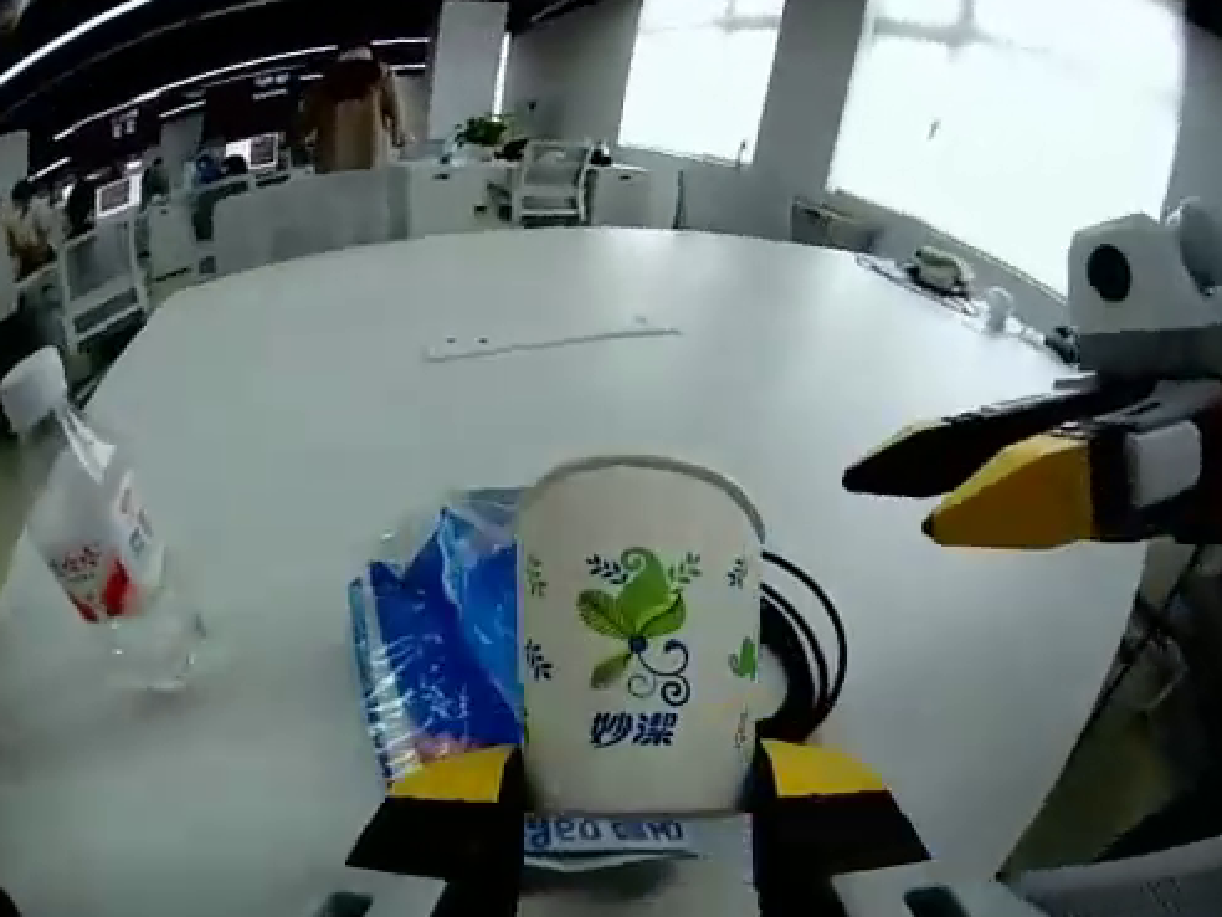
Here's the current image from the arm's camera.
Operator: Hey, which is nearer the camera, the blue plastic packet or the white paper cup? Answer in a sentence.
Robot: Between the blue plastic packet and the white paper cup, the one more in the foreground is the white paper cup.
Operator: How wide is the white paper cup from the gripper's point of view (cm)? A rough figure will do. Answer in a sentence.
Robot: Edge to edge, the white paper cup spans 5 cm.
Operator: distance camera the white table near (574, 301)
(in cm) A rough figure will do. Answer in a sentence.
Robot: Along the camera's viewing axis, the white table is 63 cm out.
